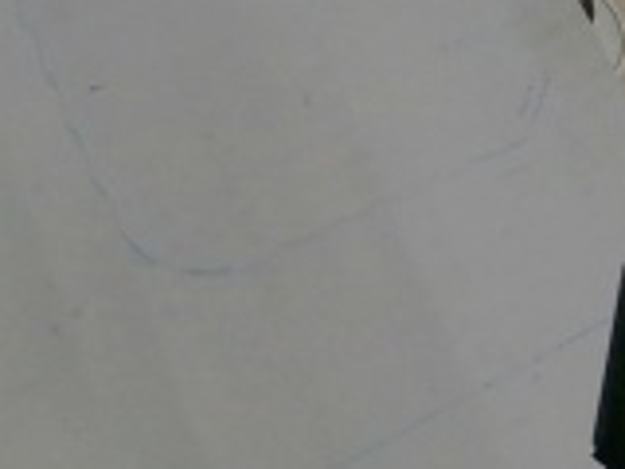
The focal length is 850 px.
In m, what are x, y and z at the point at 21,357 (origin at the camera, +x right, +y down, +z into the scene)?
(-0.091, 0.039, 0.255)

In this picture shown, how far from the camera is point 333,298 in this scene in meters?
0.293

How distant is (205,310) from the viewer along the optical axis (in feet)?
0.910

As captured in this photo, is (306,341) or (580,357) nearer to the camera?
(306,341)

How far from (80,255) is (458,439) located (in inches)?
5.56

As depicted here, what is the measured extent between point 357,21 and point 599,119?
10.0 cm

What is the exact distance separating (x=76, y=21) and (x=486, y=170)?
156 mm

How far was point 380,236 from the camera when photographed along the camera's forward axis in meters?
0.304

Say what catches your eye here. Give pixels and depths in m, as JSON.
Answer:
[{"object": "table", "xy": [220, 80], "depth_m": 0.297}]

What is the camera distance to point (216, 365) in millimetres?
275

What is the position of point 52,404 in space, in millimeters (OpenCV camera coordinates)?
(-81, 53, 255)

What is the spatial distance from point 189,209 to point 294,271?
42mm

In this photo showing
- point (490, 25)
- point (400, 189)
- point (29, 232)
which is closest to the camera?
point (29, 232)

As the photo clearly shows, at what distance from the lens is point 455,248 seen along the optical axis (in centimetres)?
31.2

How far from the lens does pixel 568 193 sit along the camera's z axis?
33.2 cm

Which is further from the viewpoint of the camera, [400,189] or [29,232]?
[400,189]

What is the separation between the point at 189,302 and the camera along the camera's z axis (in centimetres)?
27.6

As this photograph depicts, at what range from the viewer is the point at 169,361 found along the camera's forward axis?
0.270m
